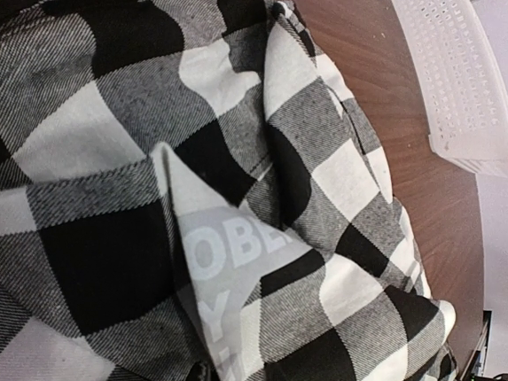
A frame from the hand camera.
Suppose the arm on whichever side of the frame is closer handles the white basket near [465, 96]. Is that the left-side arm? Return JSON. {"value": "no"}
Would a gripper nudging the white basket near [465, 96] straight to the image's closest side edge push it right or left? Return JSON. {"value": "right"}
